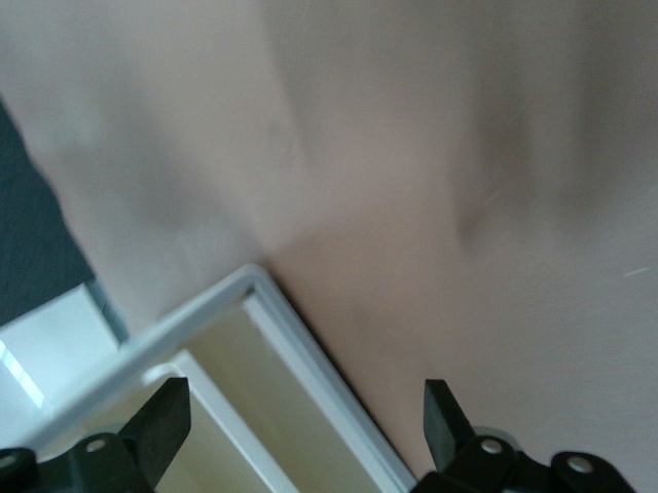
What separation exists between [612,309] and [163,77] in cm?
29.5

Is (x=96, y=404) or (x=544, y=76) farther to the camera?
(x=96, y=404)

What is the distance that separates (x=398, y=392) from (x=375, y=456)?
0.234 ft

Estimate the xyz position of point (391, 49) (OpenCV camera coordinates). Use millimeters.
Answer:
(25, -85, 167)

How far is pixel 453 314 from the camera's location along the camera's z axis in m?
0.22

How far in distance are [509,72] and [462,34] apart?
0.075ft

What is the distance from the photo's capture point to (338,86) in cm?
19.2

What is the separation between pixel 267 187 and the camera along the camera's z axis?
10.32 inches

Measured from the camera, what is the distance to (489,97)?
15.2 cm

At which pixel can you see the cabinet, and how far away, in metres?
(206,381), 0.248 metres

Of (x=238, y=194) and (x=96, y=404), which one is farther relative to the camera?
(x=238, y=194)

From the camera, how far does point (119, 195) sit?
42.6cm

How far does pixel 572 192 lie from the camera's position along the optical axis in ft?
0.49

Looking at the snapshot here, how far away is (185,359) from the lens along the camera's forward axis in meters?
0.25

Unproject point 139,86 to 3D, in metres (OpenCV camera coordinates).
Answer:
(-0.146, -0.124, 0.299)

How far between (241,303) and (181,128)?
136mm

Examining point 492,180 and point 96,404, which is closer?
point 492,180

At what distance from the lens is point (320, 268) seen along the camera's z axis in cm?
27.0
